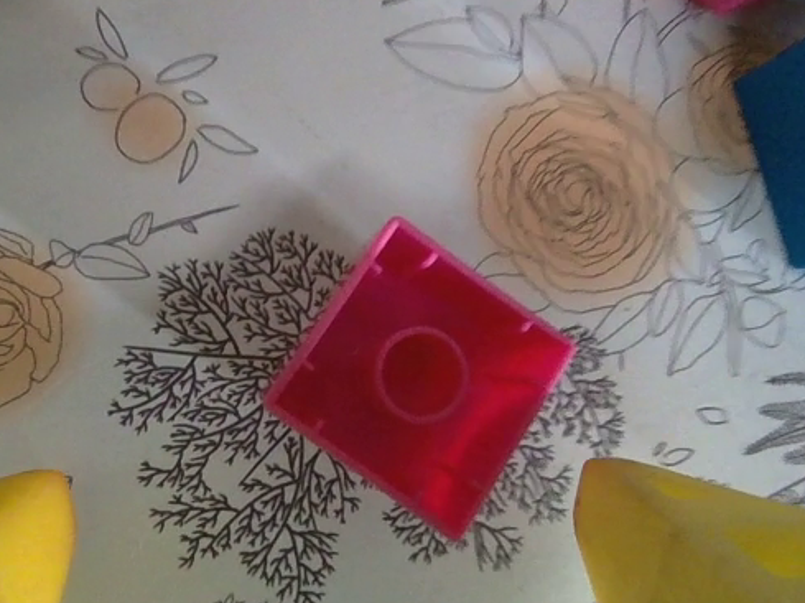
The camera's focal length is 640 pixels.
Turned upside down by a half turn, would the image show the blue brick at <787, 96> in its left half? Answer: yes
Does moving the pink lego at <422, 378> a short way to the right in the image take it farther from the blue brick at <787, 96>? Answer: no
